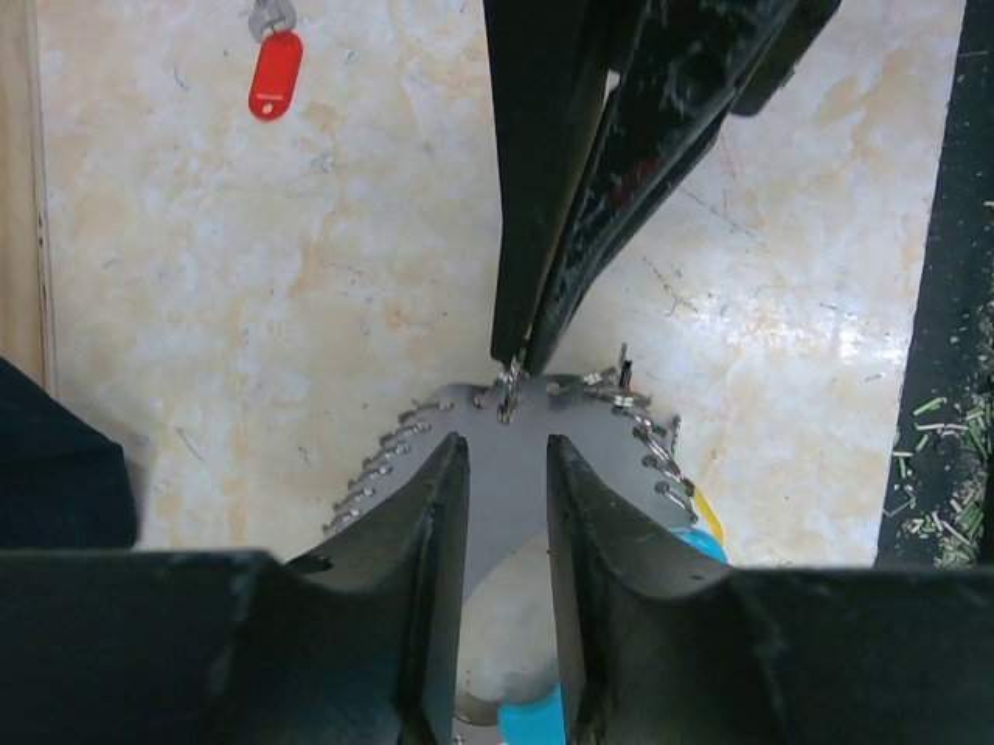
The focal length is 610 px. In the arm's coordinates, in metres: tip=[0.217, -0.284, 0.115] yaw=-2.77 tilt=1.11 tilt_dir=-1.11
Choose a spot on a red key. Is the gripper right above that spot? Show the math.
Red key: pixel (281, 53)
Spot straight below the gripper: (513, 453)
Error right in the image: about -0.134 m
Error up in the image: about 0.213 m
Image right, in the arm's axes = (cos(yaw), sin(yaw)) = (cos(-2.77), sin(-2.77)) = (-0.932, -0.363)
Image up, in the arm's axes = (-sin(yaw), cos(yaw)) = (0.363, -0.932)
Move = error right * image right + error up * image up = -0.134 * (-0.932, -0.363) + 0.213 * (0.363, -0.932) = (0.202, -0.150) m
Target = tip + move = (0.217, -0.284) + (0.202, -0.150) = (0.419, -0.434) m
Length of the move = sqrt(0.202^2 + (-0.150)^2) = 0.252 m
Lined up (within 0.02 m)? 0.252 >= 0.02, so no
